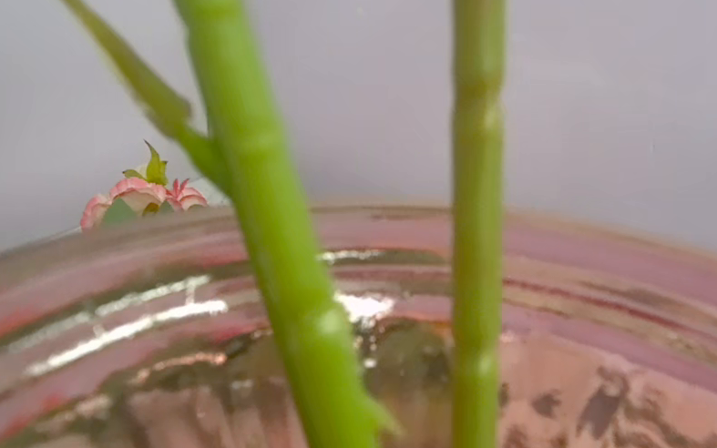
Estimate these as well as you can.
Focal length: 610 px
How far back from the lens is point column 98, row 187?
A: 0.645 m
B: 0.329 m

A: 0.645 m

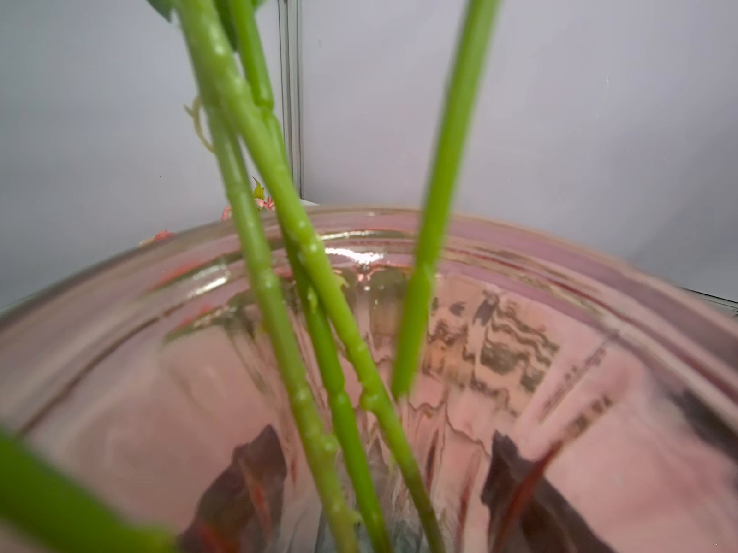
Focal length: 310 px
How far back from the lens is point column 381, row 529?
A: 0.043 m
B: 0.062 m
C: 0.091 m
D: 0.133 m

B: 0.062 m

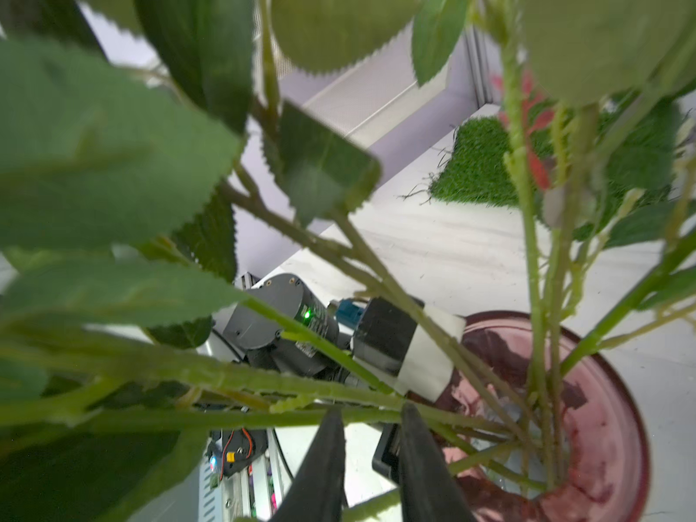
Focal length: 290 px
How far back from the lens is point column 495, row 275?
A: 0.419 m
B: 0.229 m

A: 0.419 m

